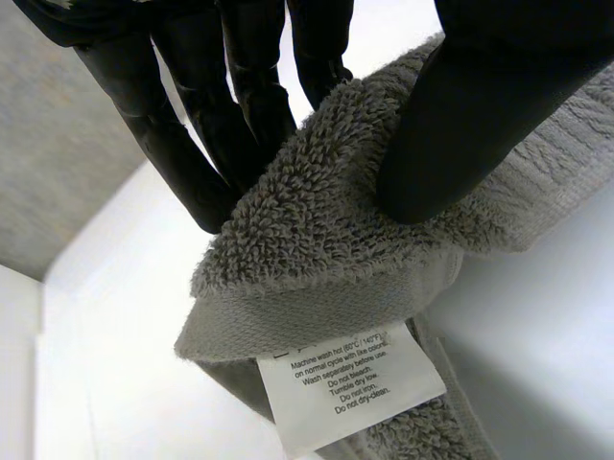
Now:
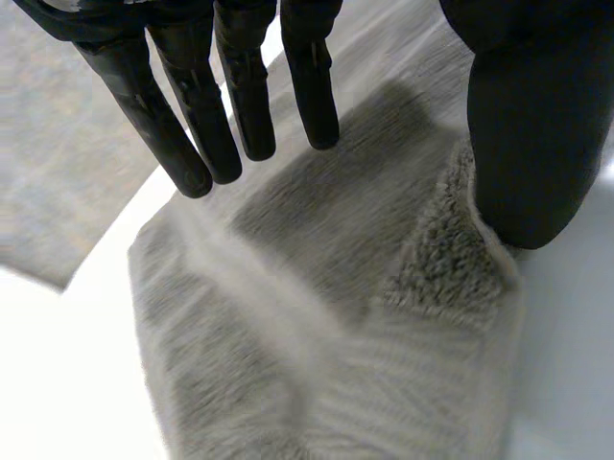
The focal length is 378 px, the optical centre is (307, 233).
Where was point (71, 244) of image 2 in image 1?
[52, 234]
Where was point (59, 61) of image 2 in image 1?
[60, 56]
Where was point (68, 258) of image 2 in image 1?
[48, 247]
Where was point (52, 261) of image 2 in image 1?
[30, 250]
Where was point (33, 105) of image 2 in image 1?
[28, 96]
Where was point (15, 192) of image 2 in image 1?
[0, 179]
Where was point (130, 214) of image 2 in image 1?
[123, 206]
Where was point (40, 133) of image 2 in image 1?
[33, 123]
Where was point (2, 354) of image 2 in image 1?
[3, 337]
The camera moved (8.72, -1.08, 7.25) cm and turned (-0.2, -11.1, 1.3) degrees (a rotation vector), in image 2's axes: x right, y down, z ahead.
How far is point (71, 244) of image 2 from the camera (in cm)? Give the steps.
In image 1: (52, 234)
Lens distortion: small
Without the rotation = (52, 234) rotated by (0.2, 11.1, -1.3) degrees = (147, 237)
Shift in x = 147 − 71 = 76 px
Pixels from centre = 147 − 307 = -160 px
Depth = (focal length × move right − pixels from centre × move ahead) / shift = (378 × 8.72 − (-160) × 7.25) / 76 = (3296.16 − (-1160)) / 76 = 4456.16 / 76 = 58.6 cm
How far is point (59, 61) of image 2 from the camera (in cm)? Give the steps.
In image 1: (60, 56)
Lens distortion: small
Without the rotation = (60, 56) rotated by (0.2, 11.1, -1.3) degrees = (150, 76)
Shift in x = 150 − 59 = 91 px
Pixels from centre = 150 − 307 = -157 px
Depth = (focal length × move right − pixels from centre × move ahead) / shift = (378 × 8.72 − (-157) × 7.25) / 91 = (3296.16 − (-1138.25)) / 91 = 4434.41 / 91 = 48.7 cm
